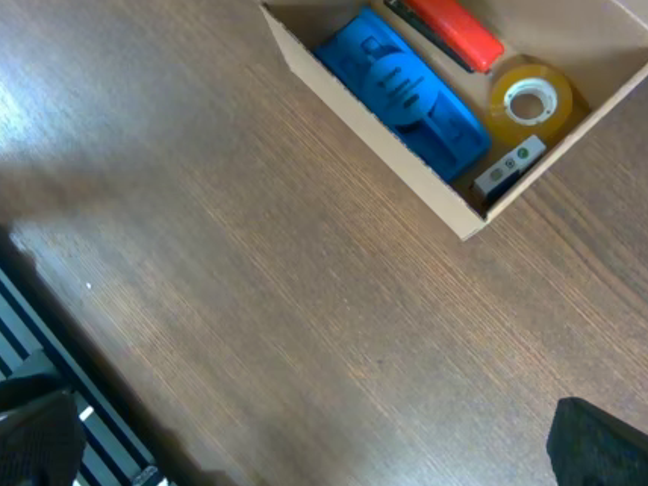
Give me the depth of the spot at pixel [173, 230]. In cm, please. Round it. 40 centimeters from the camera.
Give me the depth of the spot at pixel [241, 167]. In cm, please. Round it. 39 centimeters from the camera.
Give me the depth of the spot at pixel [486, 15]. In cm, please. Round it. 37 centimeters from the camera.
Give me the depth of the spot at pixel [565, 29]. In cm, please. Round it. 31 centimeters from the camera.
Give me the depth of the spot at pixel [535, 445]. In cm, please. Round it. 34 centimeters from the camera.
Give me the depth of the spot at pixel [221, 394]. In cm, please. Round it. 38 centimeters from the camera.
